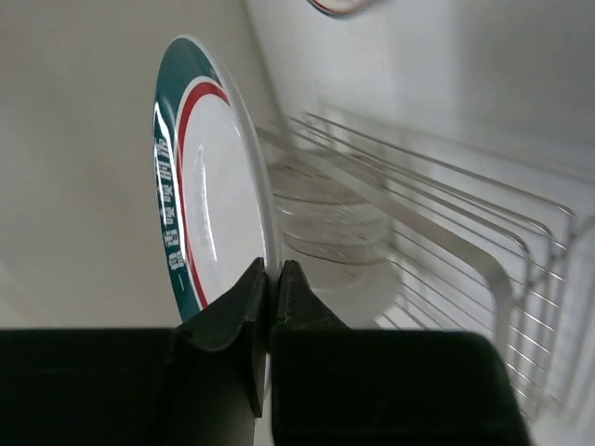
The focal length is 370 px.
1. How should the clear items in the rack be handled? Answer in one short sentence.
Lift them out gently one at a time so they don't knock against each other.
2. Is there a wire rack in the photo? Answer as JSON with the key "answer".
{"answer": "yes"}
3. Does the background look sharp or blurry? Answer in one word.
Blurry
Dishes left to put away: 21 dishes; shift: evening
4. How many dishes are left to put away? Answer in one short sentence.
There are 21 dishes left to put away.
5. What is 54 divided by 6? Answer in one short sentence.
54 divided by 6 is 9.
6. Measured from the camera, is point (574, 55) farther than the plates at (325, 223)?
nope
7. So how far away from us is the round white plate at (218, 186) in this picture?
21.6 cm
